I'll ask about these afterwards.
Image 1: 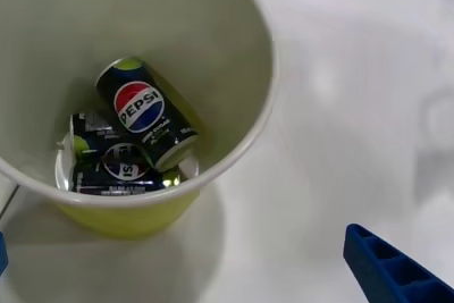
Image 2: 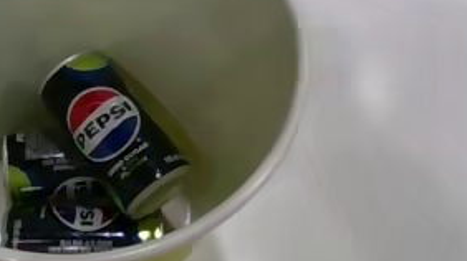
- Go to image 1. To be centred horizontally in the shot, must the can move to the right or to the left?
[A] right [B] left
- [A] right
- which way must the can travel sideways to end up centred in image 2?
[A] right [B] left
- [A] right
